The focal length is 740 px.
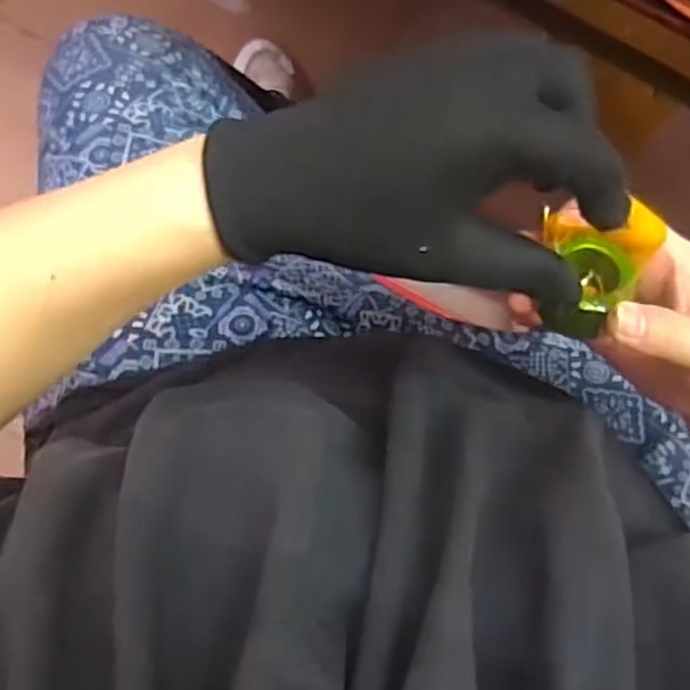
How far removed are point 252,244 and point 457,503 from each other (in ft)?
0.39

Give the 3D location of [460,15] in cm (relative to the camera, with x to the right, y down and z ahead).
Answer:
(16.6, -47.6, 101.2)

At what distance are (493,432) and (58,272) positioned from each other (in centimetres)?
19.0

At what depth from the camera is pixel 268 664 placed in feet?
0.64

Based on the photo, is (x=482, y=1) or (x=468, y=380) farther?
(x=482, y=1)

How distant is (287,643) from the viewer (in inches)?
7.83

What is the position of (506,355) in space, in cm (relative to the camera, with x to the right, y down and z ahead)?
(11.3, 0.7, 51.2)

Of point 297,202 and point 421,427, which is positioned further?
point 421,427

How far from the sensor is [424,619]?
224mm

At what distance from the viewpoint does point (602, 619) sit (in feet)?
0.78

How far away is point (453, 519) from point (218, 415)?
0.302 ft

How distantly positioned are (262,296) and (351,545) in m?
0.26

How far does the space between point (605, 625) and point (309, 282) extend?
30.4 cm

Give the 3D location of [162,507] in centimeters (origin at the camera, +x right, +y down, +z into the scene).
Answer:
(-5.3, 4.7, 23.4)

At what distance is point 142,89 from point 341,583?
1.329 ft

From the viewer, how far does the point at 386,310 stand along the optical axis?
0.51 metres

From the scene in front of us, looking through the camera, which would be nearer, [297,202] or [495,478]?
[297,202]

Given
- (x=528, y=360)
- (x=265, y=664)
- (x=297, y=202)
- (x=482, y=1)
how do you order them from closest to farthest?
(x=265, y=664)
(x=297, y=202)
(x=528, y=360)
(x=482, y=1)

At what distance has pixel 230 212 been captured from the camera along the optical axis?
0.26 m

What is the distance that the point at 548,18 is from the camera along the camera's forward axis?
992 millimetres

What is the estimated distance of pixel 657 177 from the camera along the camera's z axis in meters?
1.10

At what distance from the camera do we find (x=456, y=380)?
0.38m

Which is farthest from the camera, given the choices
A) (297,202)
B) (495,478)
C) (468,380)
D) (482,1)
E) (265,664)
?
(482,1)
